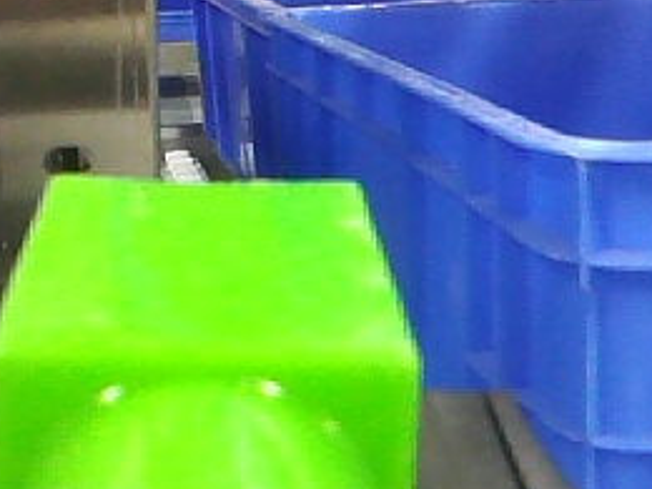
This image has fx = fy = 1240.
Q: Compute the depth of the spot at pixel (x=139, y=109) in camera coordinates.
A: It's roughly 351 millimeters from the lens.
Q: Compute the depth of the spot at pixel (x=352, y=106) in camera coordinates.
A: It's roughly 443 millimeters from the lens.
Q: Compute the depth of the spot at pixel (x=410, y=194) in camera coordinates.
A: It's roughly 426 millimeters from the lens.
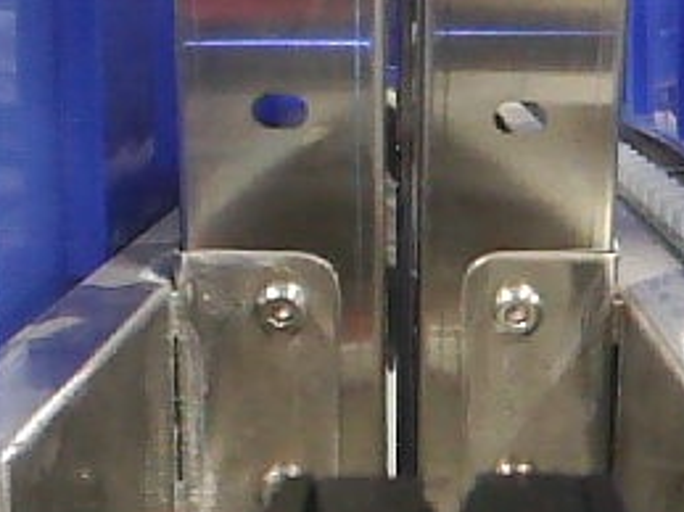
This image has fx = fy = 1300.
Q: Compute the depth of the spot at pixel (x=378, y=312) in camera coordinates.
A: It's roughly 315 millimeters from the lens.
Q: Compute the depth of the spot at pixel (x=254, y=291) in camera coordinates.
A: It's roughly 307 millimeters from the lens.
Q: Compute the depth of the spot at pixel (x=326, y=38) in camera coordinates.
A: It's roughly 289 millimeters from the lens.
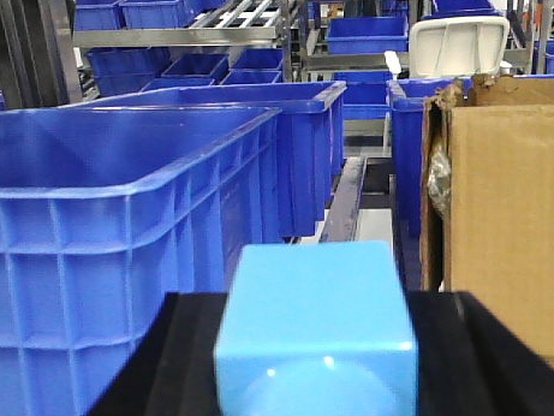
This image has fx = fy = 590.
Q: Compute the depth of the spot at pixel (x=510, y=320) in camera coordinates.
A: It's roughly 369 millimeters from the lens.
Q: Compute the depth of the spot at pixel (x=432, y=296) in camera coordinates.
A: It's roughly 107 millimeters from the lens.
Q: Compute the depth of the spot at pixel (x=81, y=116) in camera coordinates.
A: It's roughly 709 millimeters from the lens.
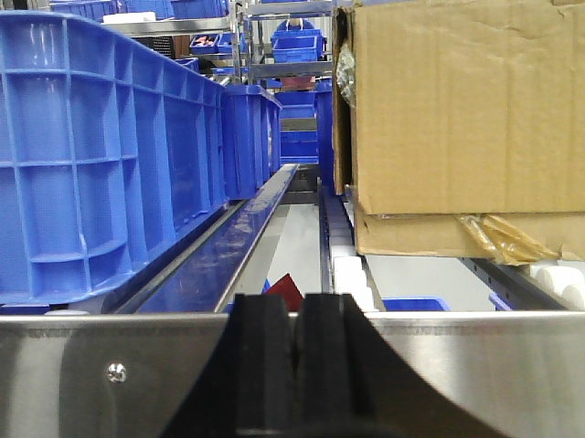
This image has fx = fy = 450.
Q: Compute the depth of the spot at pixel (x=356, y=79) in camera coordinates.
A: It's roughly 338 millimeters from the lens.
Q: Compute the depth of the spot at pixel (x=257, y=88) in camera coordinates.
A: It's roughly 669 millimeters from the lens.
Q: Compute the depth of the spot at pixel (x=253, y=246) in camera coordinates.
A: It's roughly 345 millimeters from the lens.
